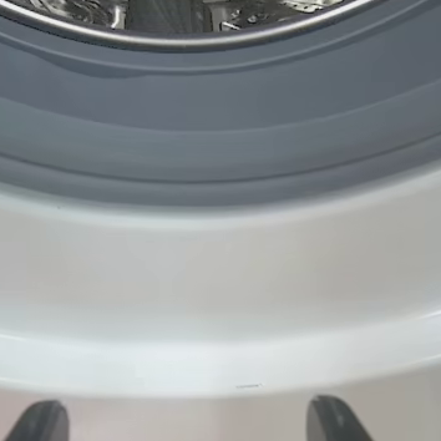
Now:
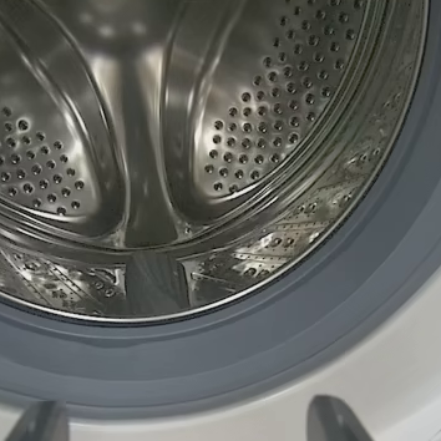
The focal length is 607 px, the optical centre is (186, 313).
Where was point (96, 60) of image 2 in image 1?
out of view
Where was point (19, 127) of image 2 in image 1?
out of view
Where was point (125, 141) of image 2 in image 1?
out of view
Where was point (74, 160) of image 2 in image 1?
out of view
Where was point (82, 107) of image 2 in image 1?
out of view
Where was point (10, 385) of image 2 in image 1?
out of view
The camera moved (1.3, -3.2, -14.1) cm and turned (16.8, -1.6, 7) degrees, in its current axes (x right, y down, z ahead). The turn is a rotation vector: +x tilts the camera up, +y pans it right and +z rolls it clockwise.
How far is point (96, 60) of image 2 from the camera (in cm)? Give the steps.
Same point in image 1: out of view, so can't triangulate
Depth by eye ~ 54.2 cm
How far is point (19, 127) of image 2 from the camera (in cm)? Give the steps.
Same point in image 1: out of view, so can't triangulate
Depth by eye ~ 55.2 cm
